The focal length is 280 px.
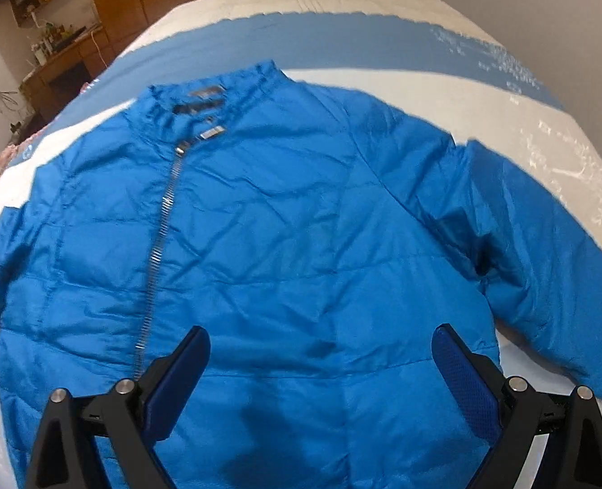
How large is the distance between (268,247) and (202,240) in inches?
1.97

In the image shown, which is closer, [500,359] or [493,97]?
[500,359]

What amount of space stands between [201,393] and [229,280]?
0.242 feet

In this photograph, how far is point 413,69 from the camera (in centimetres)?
30.0

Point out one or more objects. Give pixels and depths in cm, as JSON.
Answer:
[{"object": "big jacket", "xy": [275, 233], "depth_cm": 18.7}, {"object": "silver zipper", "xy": [159, 247], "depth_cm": 18.9}, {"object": "bed", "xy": [366, 76], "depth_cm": 28.8}]

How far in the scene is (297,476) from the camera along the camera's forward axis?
0.349 ft

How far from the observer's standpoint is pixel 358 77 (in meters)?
0.287

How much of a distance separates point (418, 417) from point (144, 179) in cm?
27.7

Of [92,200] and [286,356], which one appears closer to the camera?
[286,356]

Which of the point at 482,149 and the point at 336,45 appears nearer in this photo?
the point at 482,149

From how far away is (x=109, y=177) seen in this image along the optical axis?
226mm

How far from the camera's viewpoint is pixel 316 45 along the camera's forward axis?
339 millimetres

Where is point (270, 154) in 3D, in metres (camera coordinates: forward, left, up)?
(0.220, 0.026, 0.074)

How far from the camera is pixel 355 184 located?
0.198 m

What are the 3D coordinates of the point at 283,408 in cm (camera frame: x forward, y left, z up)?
(12.6, 1.0, -8.5)

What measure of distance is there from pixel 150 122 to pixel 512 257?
0.345 metres

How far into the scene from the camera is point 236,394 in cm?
13.0

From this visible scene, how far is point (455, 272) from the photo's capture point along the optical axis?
159mm
